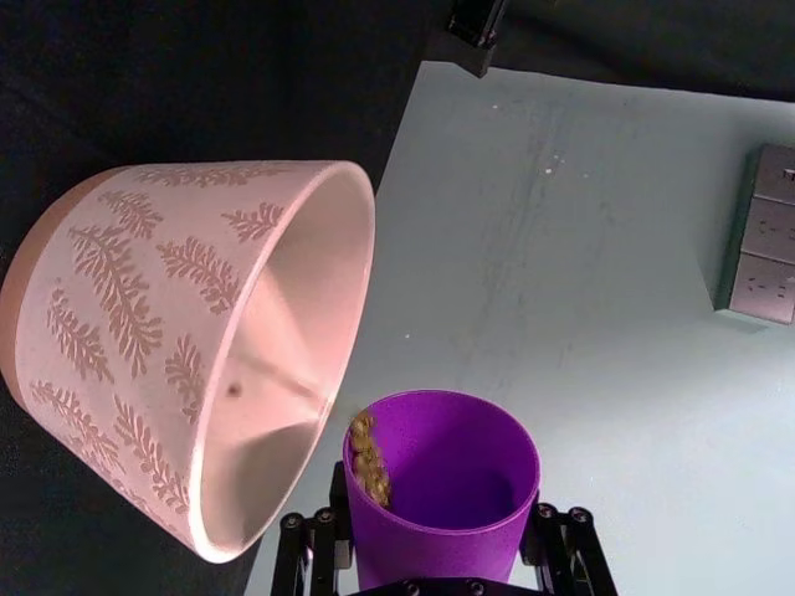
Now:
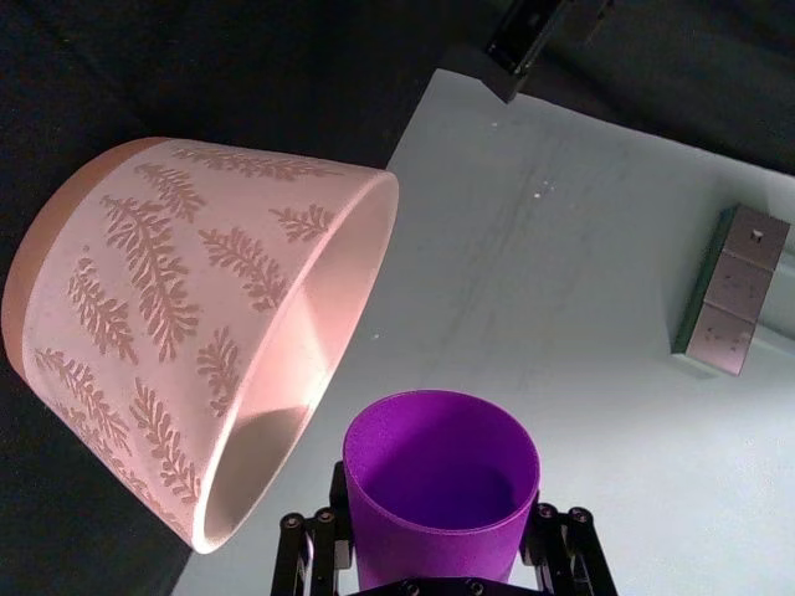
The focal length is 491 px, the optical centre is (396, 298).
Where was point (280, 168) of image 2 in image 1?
[234, 174]
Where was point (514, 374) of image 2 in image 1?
[552, 354]
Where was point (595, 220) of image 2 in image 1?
[612, 186]
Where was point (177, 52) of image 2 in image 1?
[129, 81]
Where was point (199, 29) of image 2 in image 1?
[148, 55]
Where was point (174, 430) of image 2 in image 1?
[155, 442]
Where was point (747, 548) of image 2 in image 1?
out of view
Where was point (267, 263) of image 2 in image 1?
[221, 266]
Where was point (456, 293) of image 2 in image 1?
[480, 282]
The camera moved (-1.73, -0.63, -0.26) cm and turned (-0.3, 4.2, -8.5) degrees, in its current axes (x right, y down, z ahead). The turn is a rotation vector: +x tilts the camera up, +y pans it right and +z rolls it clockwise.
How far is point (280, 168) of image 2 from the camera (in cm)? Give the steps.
Same point in image 1: (234, 174)
Lens distortion: small
Corrected for the turn = (234, 174) rotated by (0.3, -4.2, 8.5) degrees = (214, 142)
Shift in x = 214 − 280 = -66 px
Pixels from centre = 214 − 396 = -182 px
Depth = (focal length × move right − pixels from centre × move ahead) ÷ shift = (491 × (-1.73) − (-182) × (-0.26)) ÷ (-66) = (-849.43 − 47.32) ÷ (-66) = -896.75 ÷ (-66) = 13.6 cm
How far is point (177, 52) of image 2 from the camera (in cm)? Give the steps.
Same point in image 1: (129, 81)
Lens distortion: small
Corrected for the turn = (129, 81) rotated by (0.3, -4.2, 8.5) degrees = (117, 27)
Shift in x = 117 − 177 = -60 px
Pixels from centre = 117 − 396 = -279 px
Depth = (focal length × move right − pixels from centre × move ahead) ÷ shift = (491 × (-1.73) − (-279) × (-0.26)) ÷ (-60) = (-849.43 − 72.54) ÷ (-60) = -921.97 ÷ (-60) = 15.4 cm
